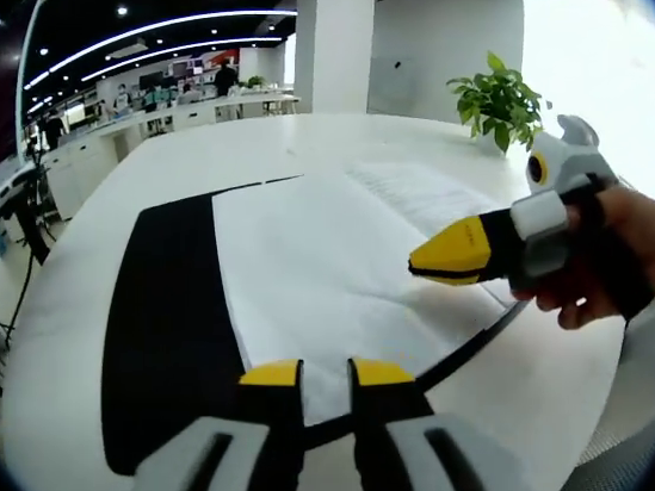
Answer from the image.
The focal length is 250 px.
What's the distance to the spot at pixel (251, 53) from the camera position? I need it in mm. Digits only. 4924
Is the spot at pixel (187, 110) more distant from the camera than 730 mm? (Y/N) Y
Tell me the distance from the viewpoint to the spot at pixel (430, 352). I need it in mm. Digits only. 140
